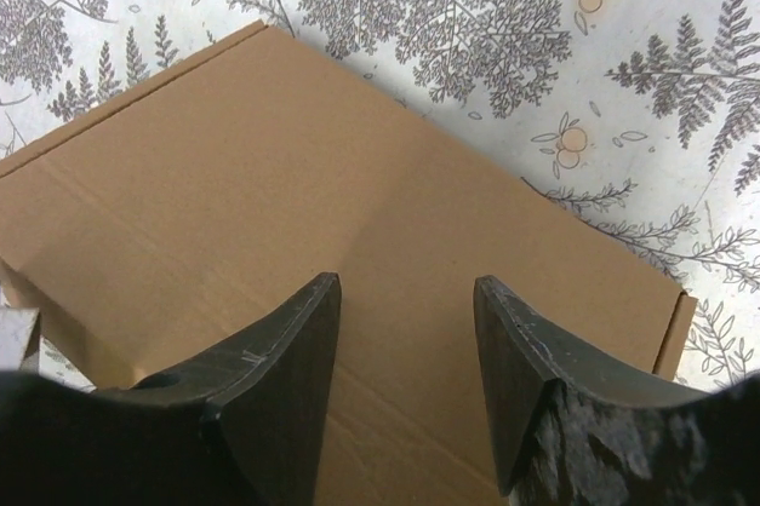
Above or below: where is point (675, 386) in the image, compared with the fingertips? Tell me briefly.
Point (675, 386) appears below the fingertips in the image.
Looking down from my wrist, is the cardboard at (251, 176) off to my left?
yep
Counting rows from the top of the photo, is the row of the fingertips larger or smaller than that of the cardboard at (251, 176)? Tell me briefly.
The row number is larger for the fingertips.
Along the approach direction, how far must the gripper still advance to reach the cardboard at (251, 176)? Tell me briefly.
The gripper's remaining advance to be level with the cardboard at (251, 176) is 4 centimetres.
